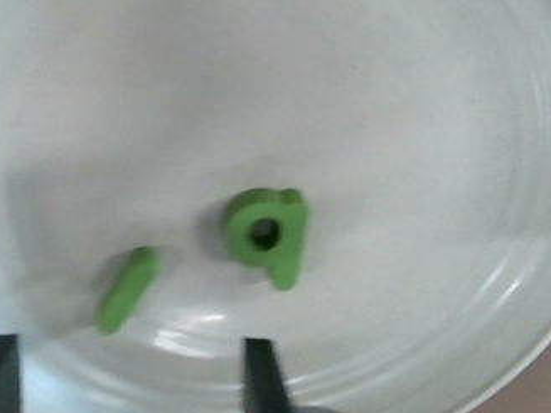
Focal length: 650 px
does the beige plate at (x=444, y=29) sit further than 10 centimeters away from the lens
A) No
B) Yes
B)
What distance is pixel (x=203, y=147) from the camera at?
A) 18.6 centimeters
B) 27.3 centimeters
A)
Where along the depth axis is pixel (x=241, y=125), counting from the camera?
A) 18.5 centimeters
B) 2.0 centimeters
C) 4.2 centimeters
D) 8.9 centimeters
A)
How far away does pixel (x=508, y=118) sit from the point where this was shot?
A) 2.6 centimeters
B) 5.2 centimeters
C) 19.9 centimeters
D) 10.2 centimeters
C)
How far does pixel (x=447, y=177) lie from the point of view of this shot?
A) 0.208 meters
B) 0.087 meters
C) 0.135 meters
A)
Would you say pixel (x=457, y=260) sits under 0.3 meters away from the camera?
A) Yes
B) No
A)
